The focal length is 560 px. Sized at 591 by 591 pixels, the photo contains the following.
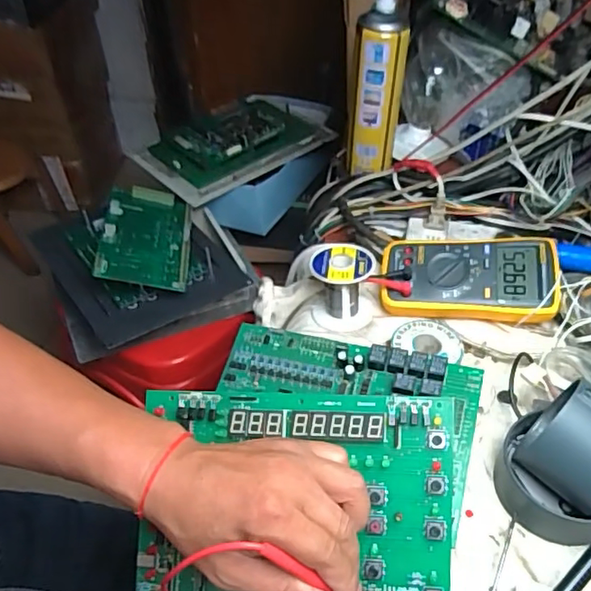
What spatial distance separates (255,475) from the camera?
304mm

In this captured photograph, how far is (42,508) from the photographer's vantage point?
1.830ft

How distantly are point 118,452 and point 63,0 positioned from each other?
153.2cm

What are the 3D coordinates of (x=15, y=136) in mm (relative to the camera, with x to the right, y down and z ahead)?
(-755, -410, 1689)

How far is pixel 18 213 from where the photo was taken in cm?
182.6

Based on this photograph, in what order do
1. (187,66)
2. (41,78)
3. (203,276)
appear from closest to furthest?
(203,276)
(41,78)
(187,66)

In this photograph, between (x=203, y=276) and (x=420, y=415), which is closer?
(x=420, y=415)

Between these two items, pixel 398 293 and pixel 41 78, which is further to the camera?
pixel 41 78

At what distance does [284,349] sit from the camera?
513 mm

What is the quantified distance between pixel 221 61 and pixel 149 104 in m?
0.695

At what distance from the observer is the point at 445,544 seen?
339 mm

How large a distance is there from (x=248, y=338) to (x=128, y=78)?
162.6cm

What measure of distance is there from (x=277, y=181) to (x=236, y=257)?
0.543 ft

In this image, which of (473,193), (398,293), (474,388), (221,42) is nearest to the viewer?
(474,388)

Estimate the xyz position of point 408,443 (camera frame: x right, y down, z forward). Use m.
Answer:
(0.077, 0.101, 0.358)

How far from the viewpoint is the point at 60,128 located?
1670 mm

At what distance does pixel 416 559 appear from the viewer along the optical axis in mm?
340

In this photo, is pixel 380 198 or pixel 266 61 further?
pixel 266 61

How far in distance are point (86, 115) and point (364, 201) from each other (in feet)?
4.207

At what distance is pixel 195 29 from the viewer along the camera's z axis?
1319mm

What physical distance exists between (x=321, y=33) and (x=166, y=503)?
1.214 m

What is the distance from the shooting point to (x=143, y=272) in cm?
78.6

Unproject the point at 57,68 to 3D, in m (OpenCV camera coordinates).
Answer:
(-0.582, -0.541, 1.562)
